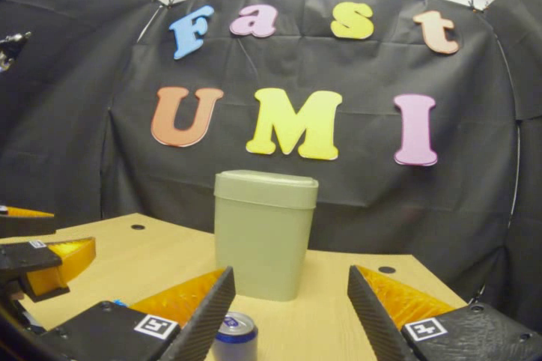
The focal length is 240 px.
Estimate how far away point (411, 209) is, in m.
0.796
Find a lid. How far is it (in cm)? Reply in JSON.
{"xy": [242, 185], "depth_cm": 43.5}
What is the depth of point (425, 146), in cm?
77.9
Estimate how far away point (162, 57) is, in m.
0.944
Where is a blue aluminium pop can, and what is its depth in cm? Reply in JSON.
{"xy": [235, 342], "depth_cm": 19.1}
